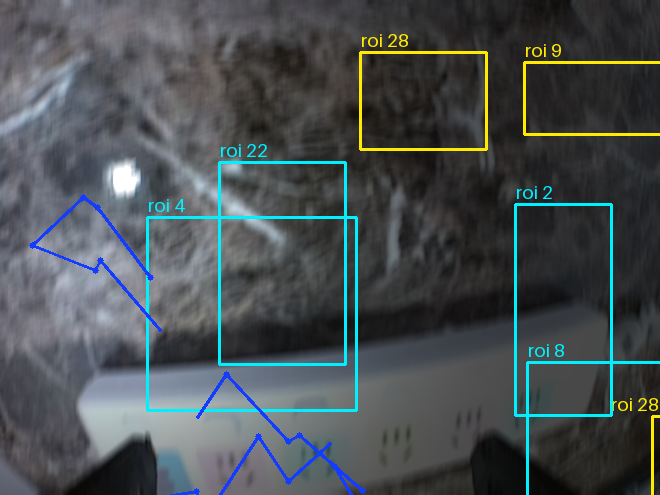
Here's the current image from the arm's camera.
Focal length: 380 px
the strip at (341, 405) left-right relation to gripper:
right
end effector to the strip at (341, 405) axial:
6.4 cm
